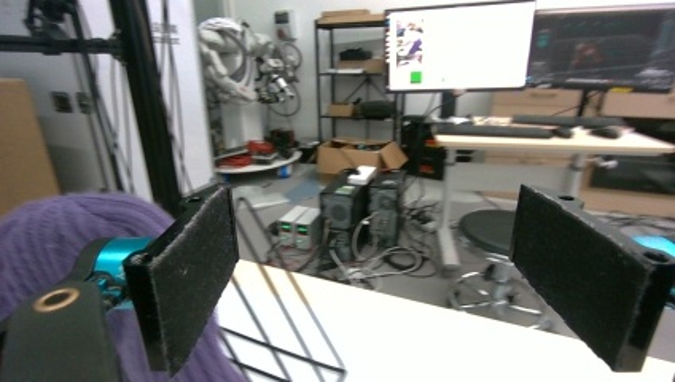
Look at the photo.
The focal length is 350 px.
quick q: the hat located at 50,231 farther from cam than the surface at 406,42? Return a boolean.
False
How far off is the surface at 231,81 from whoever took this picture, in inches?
Roughly 103.1 inches.
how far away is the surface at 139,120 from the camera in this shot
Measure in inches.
Depth: 49.2 inches.
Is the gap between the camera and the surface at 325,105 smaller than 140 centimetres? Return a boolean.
False
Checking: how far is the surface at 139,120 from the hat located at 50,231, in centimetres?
I get 128.4 centimetres.
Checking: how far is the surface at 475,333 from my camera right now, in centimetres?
41.4 centimetres.
